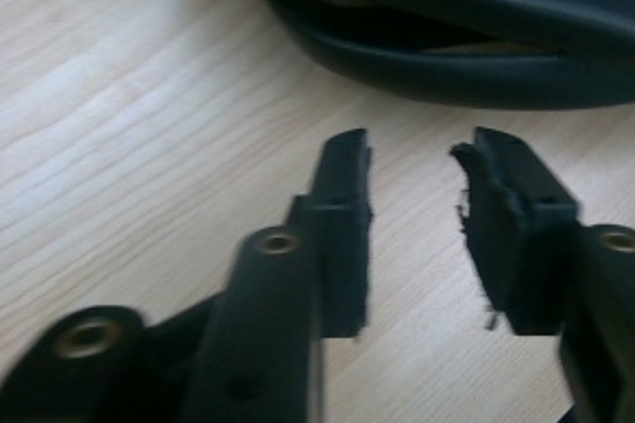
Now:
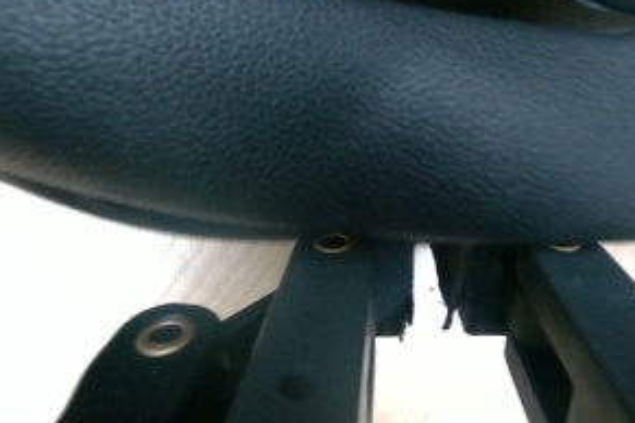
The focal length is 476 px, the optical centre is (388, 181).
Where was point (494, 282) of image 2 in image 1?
on the gripper
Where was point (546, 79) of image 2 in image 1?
out of view
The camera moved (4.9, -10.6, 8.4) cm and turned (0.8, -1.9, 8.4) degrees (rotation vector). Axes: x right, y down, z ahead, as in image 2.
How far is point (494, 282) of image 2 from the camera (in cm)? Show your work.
In image 1: it moves with the camera, so can't triangulate
Estimated depth ≈ 8.7 cm
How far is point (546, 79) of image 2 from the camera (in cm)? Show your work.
In image 1: out of view, so can't triangulate
Estimated depth ≈ 6.7 cm
